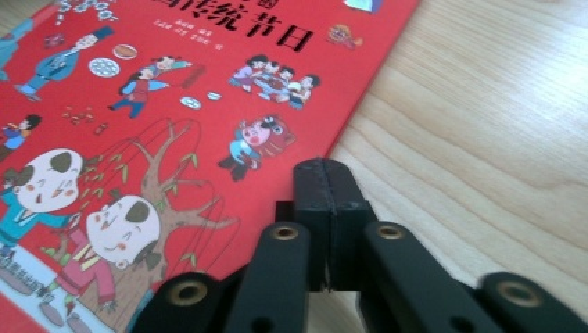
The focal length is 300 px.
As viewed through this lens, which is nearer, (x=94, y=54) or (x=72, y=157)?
(x=72, y=157)

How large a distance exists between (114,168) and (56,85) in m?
0.059

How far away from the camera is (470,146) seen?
0.122 meters

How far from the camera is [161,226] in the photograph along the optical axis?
8.7 centimetres

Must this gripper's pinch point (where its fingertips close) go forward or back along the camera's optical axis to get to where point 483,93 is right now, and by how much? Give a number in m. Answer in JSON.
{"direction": "forward", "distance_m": 0.021}

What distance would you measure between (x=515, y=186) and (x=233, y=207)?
104 mm

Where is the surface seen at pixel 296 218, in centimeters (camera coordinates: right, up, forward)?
(0.1, -1.3, 7.3)

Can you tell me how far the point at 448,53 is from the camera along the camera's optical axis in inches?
5.73

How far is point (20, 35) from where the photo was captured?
15.1cm

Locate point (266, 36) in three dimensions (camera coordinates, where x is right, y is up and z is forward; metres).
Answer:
(-0.012, 0.059, 0.136)

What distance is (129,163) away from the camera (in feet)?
0.317

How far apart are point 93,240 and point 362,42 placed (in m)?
0.127

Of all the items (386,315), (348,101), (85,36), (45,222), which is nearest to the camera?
(386,315)

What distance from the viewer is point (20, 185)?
94 millimetres

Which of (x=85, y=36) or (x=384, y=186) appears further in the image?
(x=85, y=36)

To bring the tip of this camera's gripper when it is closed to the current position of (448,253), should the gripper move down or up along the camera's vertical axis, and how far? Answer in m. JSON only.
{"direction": "down", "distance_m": 0.024}

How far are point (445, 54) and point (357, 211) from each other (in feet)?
0.375

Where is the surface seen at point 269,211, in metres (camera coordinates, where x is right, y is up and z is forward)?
(-0.007, -0.013, 0.089)

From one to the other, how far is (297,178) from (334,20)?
96mm

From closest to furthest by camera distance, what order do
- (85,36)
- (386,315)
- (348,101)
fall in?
(386,315) → (348,101) → (85,36)

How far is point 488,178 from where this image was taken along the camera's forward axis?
11.5 cm

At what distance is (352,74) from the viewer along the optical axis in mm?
122

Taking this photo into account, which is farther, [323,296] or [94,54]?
[94,54]

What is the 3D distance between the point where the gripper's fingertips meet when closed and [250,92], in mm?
43

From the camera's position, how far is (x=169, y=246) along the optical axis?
0.084 m

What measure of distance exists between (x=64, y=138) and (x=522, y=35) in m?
0.205

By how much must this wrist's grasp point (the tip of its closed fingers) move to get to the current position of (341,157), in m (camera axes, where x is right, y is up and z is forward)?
(0.011, 0.010, 0.009)
